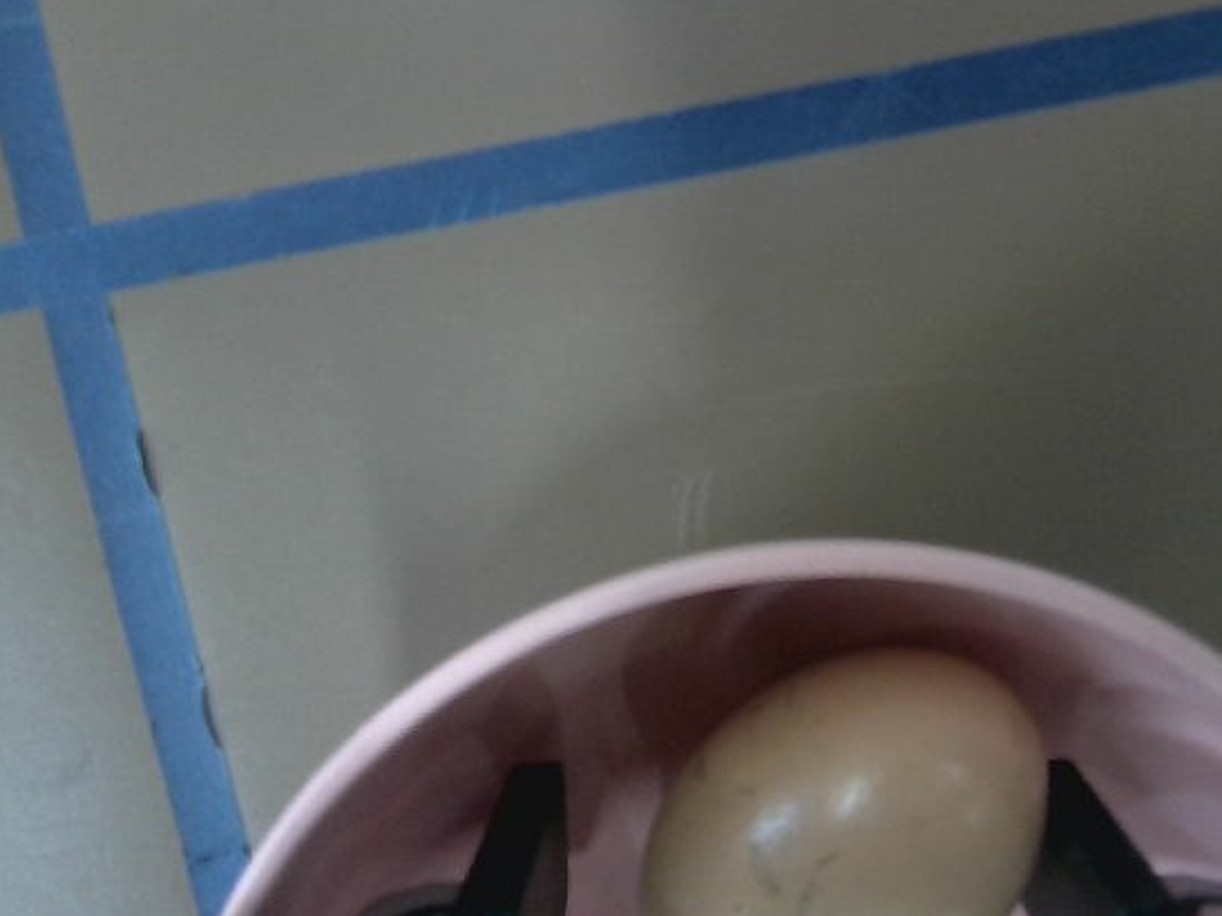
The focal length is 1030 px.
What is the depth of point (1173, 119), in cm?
15.3
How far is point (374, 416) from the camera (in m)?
0.153
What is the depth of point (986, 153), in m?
0.153
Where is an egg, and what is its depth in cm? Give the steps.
Pixel: (850, 827)
Edges: (660, 809), (1044, 809)
Apparent size = 1044 - 660 = 384 px
Real size ≈ 4.9 cm
Distance = focal length * real size / apparent size = 1030 * 4.9 / 384 = 13.1 cm
